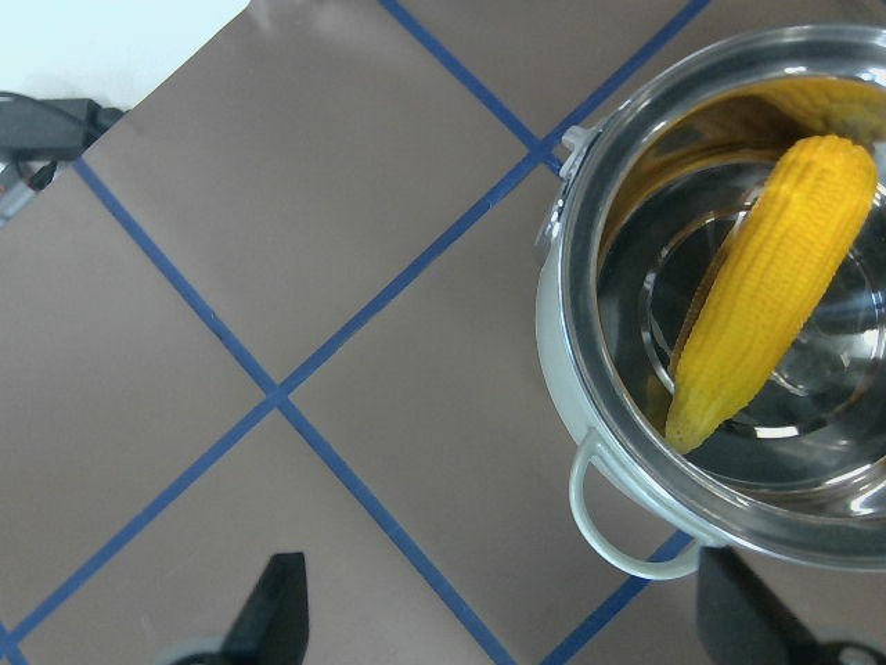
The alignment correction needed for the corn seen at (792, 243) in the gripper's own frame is 0.159 metres right and 0.086 metres up.
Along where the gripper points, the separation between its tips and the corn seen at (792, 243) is 0.166 metres.
